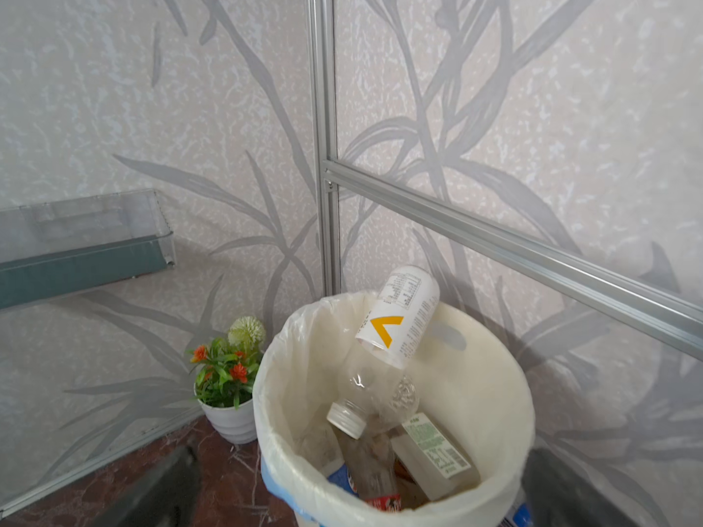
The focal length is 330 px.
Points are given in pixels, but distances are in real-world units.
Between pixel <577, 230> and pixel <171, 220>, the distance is 572 mm.
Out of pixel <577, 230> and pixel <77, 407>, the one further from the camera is pixel <77, 407>.
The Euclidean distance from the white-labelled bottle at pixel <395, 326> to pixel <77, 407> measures 590 mm.
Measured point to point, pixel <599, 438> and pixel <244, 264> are 605 mm apart.
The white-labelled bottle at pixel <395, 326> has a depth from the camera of 365 mm.
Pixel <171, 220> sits 553 mm from the camera.
